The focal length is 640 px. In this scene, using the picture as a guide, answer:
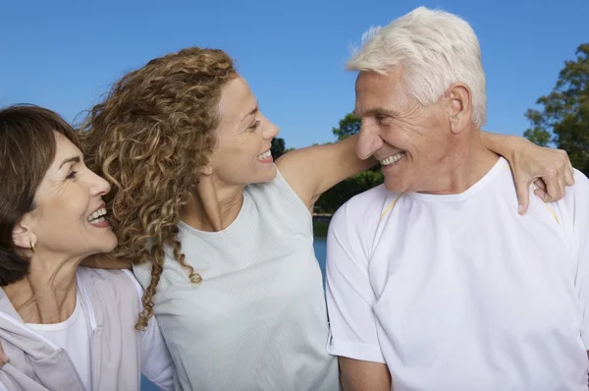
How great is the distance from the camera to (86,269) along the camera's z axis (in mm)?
2709

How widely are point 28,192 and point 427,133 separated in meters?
1.47

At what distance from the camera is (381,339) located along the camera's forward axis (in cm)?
257

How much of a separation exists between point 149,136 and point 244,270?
25.8 inches

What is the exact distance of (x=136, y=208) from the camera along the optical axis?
259 centimetres

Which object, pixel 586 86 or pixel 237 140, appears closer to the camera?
pixel 237 140

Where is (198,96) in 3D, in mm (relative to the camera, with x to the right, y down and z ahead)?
(-378, -389, 2523)

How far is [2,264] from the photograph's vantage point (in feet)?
7.70

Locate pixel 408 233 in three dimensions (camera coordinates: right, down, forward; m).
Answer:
(0.47, 0.15, 2.62)

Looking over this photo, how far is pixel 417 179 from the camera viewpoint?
2.53 m

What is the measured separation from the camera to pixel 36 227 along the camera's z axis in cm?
234

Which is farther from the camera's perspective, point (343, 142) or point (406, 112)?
point (343, 142)

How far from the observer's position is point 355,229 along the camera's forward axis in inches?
106

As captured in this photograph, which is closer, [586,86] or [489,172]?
[489,172]

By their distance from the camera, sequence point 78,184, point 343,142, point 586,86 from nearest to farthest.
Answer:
point 78,184, point 343,142, point 586,86

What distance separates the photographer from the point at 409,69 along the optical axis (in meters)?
2.39

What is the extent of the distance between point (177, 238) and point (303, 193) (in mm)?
574

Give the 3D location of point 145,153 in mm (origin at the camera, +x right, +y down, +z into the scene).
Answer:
(-588, -165, 2527)

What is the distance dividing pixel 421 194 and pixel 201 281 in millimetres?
970

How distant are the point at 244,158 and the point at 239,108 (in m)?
0.20

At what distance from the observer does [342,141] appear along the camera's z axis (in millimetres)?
2955

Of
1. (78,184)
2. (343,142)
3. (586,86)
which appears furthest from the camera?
(586,86)

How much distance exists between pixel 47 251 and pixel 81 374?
505 millimetres
